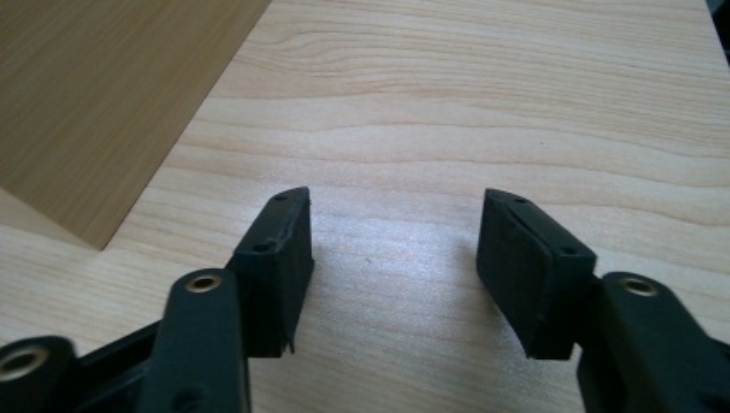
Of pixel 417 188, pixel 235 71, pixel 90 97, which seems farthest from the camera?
pixel 235 71

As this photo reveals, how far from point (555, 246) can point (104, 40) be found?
0.12m

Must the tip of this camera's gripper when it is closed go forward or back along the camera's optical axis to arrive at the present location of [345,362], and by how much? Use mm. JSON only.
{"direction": "back", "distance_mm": 18}

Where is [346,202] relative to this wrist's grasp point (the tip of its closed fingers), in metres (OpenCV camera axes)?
(-0.014, -0.008, 0.005)

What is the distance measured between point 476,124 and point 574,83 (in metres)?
0.05

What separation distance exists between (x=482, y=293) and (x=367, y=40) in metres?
0.11

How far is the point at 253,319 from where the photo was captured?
0.232 feet

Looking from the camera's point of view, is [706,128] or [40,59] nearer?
[40,59]

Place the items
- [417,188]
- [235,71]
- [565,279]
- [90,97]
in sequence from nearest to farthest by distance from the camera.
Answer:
[565,279] < [90,97] < [417,188] < [235,71]

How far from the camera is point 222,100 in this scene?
139mm

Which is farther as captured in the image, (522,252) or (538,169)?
(538,169)

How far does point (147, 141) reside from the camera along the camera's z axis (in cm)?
11.6

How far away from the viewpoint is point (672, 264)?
10.7cm

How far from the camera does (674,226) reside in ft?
0.37

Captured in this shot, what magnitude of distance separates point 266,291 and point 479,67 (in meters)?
0.12

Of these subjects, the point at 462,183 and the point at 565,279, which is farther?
the point at 462,183

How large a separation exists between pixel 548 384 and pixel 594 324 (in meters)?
0.04

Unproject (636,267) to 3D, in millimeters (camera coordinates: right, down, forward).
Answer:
(78, 18, 106)

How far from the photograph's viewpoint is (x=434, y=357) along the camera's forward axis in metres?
0.10

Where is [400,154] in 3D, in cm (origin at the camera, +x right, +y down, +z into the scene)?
(1.2, -1.8, 12.7)

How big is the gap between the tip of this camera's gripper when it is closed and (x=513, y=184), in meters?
0.04

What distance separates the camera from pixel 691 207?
117 millimetres

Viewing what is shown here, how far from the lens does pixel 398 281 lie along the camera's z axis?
10.5cm

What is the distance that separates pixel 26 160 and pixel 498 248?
4.21 inches

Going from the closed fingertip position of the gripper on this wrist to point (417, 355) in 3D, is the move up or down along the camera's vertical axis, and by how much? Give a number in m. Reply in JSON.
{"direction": "down", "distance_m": 0.031}

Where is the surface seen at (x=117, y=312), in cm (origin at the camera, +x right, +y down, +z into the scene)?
(-6.6, 2.9, 10.0)

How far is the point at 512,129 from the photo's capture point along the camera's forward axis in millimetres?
132
